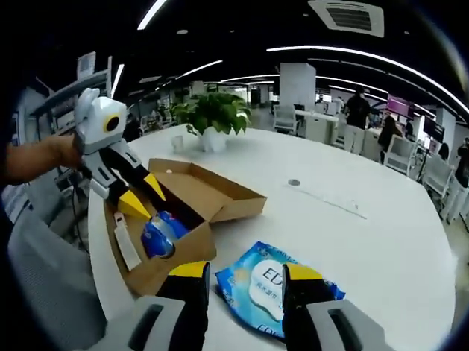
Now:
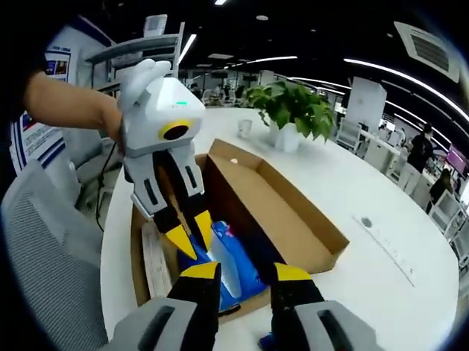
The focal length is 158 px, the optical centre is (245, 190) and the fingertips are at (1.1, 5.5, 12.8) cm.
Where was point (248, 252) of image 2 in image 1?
[184, 224]
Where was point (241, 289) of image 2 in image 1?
[177, 238]
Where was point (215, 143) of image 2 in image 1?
[150, 162]
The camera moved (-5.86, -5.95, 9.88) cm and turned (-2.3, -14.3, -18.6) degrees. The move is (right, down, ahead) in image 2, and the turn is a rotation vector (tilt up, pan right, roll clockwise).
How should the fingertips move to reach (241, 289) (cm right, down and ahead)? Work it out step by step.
In image 1: (177, 238)
Lens distortion: too large to triangulate
Depth by eye ~ 15.1 cm
Right of the camera ~ -0.5 cm
Down from the camera ~ 11.0 cm
Offset = (right, down, depth) - fingertips = (-0.5, 11.0, 15.1) - (1.1, 5.5, 12.8) = (-1.6, 5.5, 2.3) cm
Is that point where the fingertips would close? no
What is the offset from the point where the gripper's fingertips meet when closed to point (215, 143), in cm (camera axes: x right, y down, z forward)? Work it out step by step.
In image 1: (150, 162)
Lens distortion: too large to triangulate
Depth by eye ~ 32.9 cm
Right of the camera ~ -6.7 cm
Down from the camera ~ -10.3 cm
Offset = (right, down, depth) - fingertips = (-6.7, -10.3, 32.9) - (1.1, 5.5, 12.8) = (-7.8, -15.8, 20.1) cm
Is that point where the fingertips would close? no
